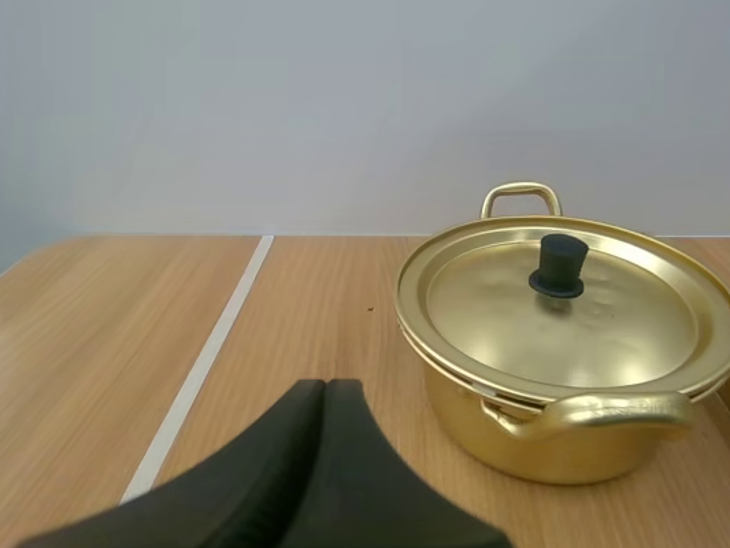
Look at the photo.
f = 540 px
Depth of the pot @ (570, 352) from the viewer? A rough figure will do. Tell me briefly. The pot @ (570, 352) has a depth from the camera of 23 cm.
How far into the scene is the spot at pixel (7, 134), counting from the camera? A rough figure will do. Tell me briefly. The range from the camera to the spot at pixel (7, 134) is 48 cm.
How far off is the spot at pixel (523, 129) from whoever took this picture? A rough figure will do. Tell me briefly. The camera is separated from the spot at pixel (523, 129) by 43 cm.
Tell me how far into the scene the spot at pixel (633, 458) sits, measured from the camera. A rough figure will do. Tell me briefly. The depth of the spot at pixel (633, 458) is 24 cm.
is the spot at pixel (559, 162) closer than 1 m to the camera yes
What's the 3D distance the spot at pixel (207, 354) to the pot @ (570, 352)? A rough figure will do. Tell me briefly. Measured point to point, the spot at pixel (207, 354) and the pot @ (570, 352) are 23 cm apart.
